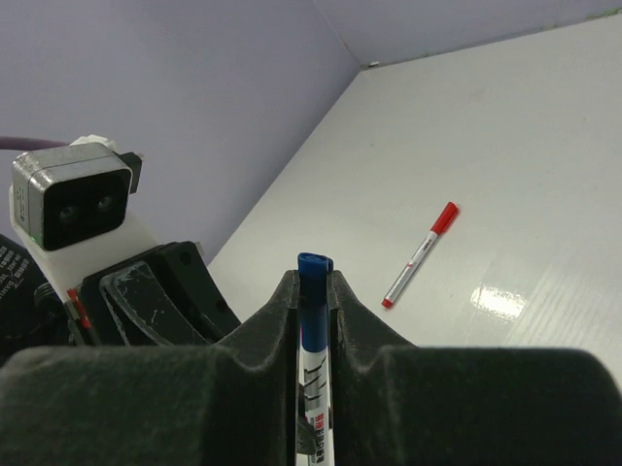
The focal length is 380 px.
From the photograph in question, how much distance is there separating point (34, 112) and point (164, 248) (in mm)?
582

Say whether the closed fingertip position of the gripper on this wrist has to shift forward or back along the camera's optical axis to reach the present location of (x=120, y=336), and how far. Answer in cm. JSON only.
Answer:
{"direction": "forward", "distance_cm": 2.8}

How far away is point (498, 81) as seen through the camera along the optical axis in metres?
0.523

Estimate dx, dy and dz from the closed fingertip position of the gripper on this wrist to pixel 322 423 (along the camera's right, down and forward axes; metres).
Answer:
(0.003, 0.066, 0.017)

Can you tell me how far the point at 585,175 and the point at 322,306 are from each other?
13.33 inches

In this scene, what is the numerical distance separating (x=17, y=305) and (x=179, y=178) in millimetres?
565

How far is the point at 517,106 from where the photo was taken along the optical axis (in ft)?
1.540

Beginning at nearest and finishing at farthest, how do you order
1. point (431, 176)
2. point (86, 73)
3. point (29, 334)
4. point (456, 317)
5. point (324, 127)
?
point (29, 334) < point (456, 317) < point (431, 176) < point (86, 73) < point (324, 127)

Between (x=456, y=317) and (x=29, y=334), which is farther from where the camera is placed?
(x=456, y=317)

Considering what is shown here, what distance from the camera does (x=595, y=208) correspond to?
0.331m

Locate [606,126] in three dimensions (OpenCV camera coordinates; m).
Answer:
(0.285, -0.110, 0.371)

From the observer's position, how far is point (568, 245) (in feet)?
1.074

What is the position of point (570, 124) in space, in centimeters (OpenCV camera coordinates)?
(26.9, -12.1, 40.2)

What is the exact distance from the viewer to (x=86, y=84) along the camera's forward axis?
628 millimetres

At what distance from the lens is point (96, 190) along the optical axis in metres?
0.172

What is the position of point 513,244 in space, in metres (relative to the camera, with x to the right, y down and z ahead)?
(0.187, 0.006, 0.361)

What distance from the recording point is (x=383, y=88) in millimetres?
737

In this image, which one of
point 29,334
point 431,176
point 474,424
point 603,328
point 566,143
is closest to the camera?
point 474,424

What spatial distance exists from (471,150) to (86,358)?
50.4cm

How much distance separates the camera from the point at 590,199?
0.339 metres

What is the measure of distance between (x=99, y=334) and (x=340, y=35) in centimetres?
85.7

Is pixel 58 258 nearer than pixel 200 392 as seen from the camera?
No

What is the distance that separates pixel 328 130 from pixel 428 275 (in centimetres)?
46.9

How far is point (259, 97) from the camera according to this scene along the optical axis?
0.788 metres

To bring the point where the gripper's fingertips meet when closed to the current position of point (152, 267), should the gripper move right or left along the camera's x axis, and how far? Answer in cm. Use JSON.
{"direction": "left", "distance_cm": 8.5}

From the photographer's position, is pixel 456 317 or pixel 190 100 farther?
pixel 190 100

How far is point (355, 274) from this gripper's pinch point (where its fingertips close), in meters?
0.335
